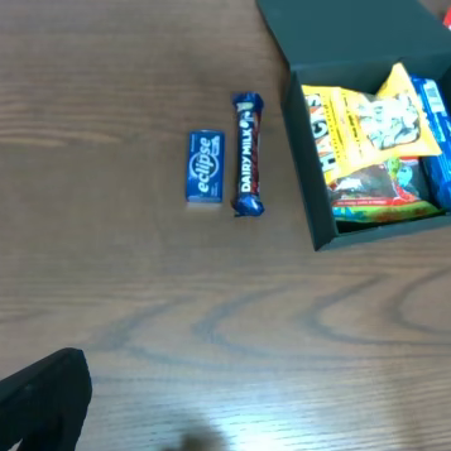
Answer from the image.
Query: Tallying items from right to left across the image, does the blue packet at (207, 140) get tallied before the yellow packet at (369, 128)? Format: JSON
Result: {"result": "no"}
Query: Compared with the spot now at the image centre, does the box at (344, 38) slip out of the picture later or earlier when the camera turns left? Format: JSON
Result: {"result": "earlier"}
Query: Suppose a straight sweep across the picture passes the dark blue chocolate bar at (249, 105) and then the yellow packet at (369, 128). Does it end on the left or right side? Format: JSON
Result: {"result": "right"}
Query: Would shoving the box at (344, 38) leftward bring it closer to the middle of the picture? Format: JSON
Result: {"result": "yes"}
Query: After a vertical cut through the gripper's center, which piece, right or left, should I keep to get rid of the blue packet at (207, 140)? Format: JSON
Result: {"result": "right"}
